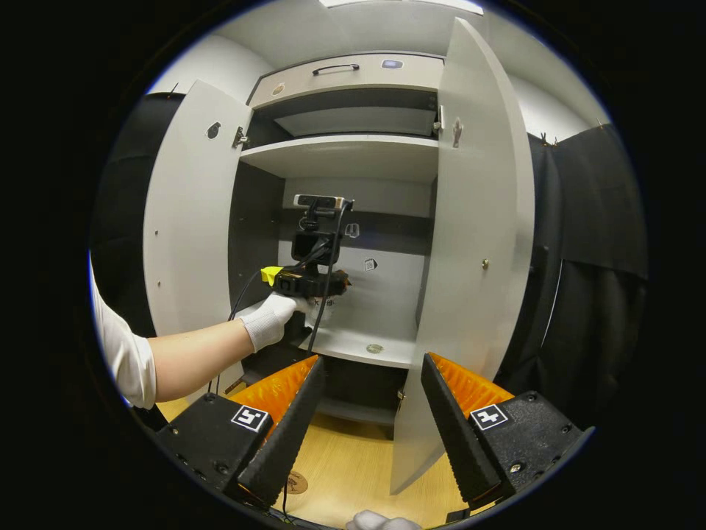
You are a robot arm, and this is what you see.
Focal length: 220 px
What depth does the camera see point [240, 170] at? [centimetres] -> 46.0 centimetres from the camera.
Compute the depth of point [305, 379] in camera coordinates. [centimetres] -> About 11.3 centimetres.
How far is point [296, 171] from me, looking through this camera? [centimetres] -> Estimated at 58.0 centimetres.
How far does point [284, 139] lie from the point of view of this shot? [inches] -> Approximately 23.5 inches.
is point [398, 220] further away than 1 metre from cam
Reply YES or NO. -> NO.
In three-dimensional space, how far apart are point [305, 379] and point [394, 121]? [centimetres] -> They're about 67.1 centimetres apart.
